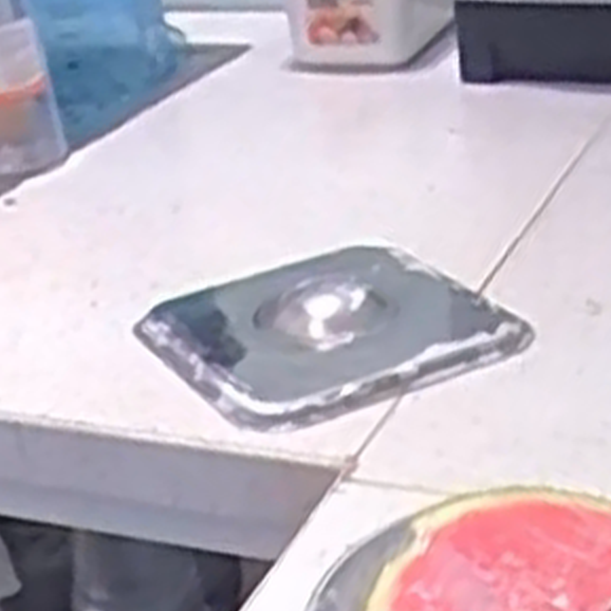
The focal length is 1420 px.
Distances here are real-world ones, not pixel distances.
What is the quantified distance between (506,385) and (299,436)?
10.7 centimetres

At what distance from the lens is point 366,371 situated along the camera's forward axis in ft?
2.348

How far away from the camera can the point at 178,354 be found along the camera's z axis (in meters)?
0.744

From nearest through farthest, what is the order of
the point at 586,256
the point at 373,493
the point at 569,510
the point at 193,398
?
the point at 569,510, the point at 373,493, the point at 193,398, the point at 586,256

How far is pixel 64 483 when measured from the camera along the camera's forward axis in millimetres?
722

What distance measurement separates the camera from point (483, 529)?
0.535 meters

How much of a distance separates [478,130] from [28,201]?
333mm

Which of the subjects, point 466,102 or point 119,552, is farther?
point 466,102

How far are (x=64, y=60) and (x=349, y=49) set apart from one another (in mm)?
239

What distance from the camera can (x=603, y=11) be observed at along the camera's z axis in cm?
106.0

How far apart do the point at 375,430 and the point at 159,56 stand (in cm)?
68.1

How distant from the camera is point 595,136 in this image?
95.8 cm

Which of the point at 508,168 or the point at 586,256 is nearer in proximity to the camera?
the point at 586,256

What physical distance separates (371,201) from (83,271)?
0.239m

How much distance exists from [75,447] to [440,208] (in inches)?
14.52

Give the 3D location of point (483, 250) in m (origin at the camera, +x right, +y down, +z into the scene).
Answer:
(0.115, -0.036, 0.921)

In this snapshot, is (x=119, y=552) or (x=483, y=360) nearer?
(x=483, y=360)

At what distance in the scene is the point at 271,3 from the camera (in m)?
1.268

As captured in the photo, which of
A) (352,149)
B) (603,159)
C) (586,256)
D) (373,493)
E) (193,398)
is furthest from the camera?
(352,149)

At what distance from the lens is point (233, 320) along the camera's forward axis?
0.776 m

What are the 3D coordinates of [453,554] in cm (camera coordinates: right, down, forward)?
(5.5, 9.3, 52.7)

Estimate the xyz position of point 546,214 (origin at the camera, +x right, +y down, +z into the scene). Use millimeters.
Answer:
(149, -56, 876)

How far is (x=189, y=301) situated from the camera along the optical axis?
78.9 cm
